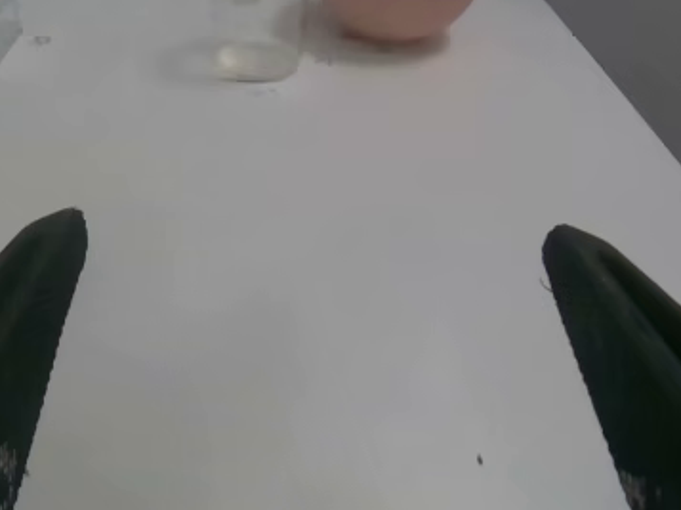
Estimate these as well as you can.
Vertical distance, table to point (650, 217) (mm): 0
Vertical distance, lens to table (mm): 221
